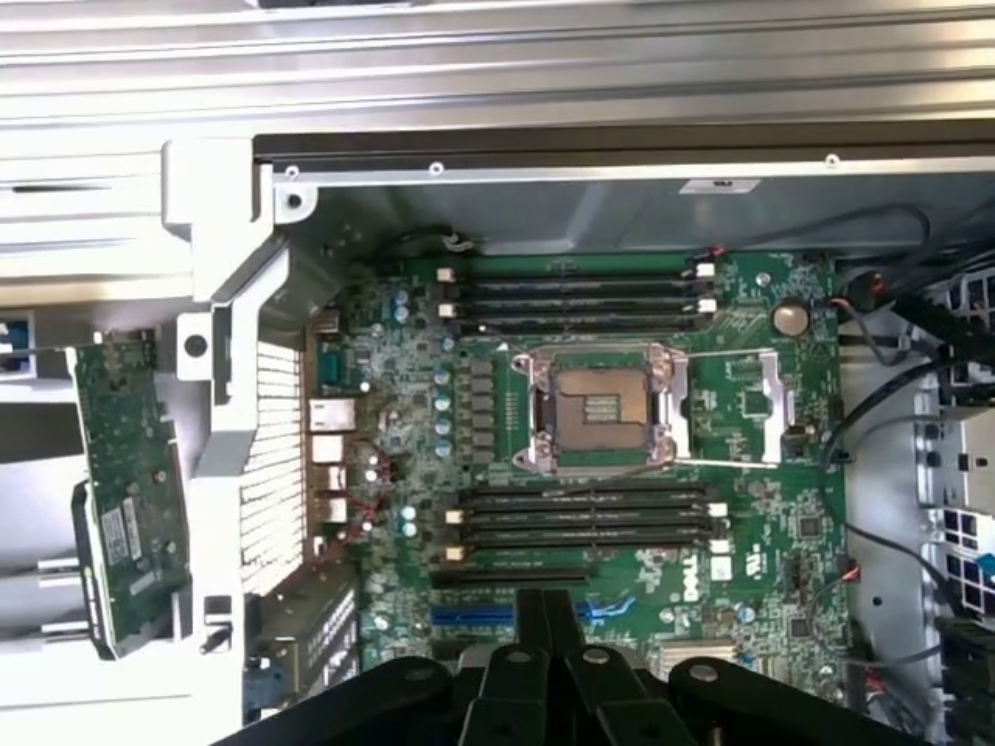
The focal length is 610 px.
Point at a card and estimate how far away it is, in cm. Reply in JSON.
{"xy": [125, 482], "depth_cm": 30.7}
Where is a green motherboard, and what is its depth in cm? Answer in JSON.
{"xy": [776, 527], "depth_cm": 35.6}
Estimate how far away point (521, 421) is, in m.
0.359
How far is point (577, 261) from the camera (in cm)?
36.1
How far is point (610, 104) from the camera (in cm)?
37.8
